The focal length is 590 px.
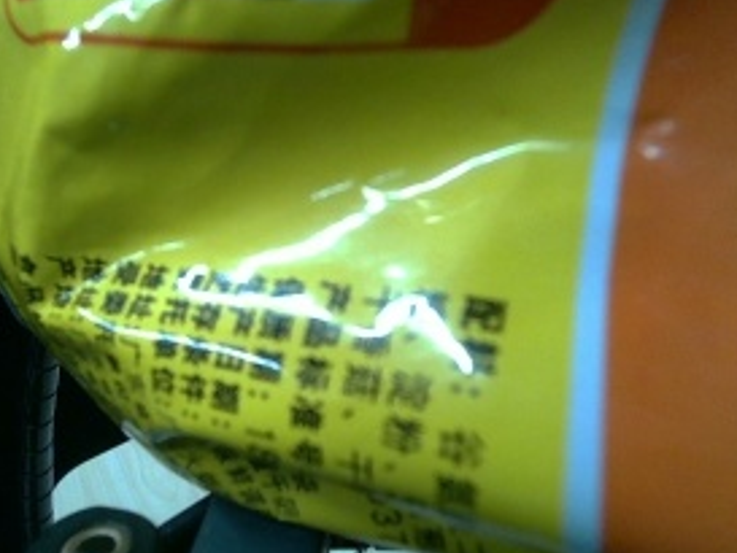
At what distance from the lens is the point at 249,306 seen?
56 mm

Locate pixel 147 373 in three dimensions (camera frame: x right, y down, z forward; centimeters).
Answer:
(-2.3, 1.0, 5.9)

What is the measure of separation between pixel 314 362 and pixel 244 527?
27mm

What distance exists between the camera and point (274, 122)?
0.057 meters

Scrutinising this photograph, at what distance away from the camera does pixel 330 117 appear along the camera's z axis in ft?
0.186

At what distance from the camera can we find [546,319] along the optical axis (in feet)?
0.163

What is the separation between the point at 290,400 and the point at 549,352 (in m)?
0.023

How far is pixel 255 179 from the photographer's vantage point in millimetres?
59

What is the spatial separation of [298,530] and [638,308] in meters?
0.043

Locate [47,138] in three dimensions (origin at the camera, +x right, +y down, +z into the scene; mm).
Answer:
(-33, -14, 57)

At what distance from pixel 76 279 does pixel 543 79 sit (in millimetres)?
52

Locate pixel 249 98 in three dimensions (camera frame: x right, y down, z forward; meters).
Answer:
(-0.012, -0.017, 0.057)

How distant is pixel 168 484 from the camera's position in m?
0.320

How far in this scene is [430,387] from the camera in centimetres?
5.1

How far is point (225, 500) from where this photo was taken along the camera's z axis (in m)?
0.068

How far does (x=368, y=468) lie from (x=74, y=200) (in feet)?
0.136

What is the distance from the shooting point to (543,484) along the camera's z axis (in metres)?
0.050

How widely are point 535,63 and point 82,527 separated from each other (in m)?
0.070
